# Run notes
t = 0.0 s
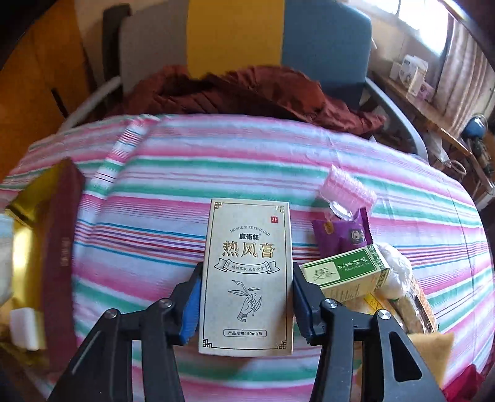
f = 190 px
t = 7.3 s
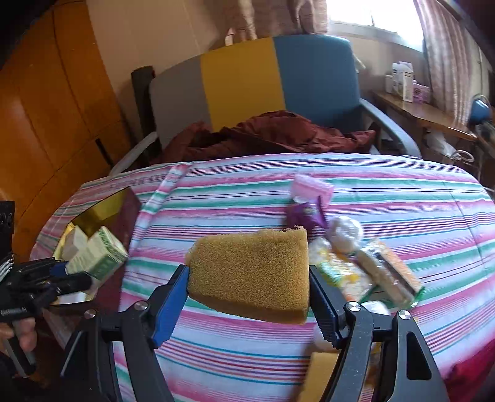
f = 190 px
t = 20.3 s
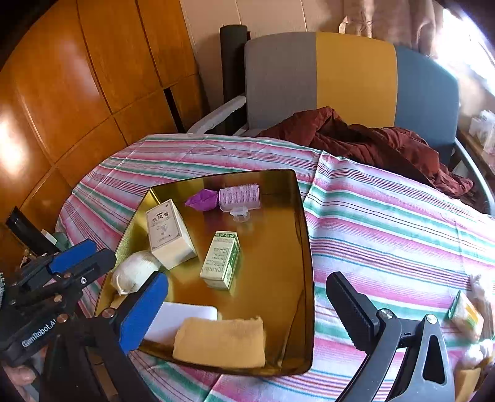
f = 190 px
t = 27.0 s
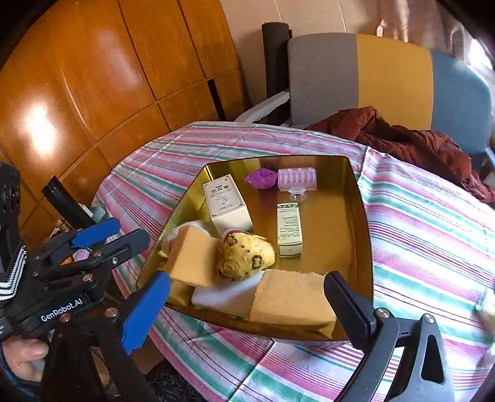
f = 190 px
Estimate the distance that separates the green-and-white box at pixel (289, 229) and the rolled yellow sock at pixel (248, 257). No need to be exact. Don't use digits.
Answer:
Seventy-seven millimetres
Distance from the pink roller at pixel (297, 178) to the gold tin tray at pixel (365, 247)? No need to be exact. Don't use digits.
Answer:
One hundred sixty-three millimetres
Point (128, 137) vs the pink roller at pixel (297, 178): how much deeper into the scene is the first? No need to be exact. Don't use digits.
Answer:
Four hundred forty millimetres
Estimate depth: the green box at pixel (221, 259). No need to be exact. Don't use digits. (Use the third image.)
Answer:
Two hundred twenty-nine millimetres
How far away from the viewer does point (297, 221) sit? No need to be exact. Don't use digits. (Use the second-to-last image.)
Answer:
Two hundred eighty-five millimetres
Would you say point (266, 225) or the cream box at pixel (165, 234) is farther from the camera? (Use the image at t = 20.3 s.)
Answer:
Point (266, 225)
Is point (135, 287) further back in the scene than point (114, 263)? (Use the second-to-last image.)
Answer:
Yep
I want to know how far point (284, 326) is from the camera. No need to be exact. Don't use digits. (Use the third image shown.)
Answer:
One hundred ninety-five millimetres
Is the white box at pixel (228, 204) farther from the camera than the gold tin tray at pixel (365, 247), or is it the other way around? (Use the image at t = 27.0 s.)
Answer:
The white box
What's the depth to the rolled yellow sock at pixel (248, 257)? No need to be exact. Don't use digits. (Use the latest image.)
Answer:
One hundred ninety millimetres
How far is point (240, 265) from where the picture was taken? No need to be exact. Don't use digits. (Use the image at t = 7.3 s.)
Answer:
One hundred four millimetres
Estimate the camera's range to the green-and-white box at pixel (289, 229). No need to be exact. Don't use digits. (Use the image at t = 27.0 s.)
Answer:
Two hundred thirty-nine millimetres
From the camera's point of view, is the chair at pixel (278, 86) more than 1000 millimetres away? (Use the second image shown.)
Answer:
Nope
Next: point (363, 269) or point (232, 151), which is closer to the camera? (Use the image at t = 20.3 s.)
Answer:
Point (363, 269)
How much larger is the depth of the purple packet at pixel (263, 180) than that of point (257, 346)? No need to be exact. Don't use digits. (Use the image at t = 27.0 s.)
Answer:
One hundred thirty-seven millimetres
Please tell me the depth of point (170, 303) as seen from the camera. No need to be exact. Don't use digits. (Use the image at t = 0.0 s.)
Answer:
Seventy-six millimetres
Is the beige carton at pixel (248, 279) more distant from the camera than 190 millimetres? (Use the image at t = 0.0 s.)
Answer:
Nope
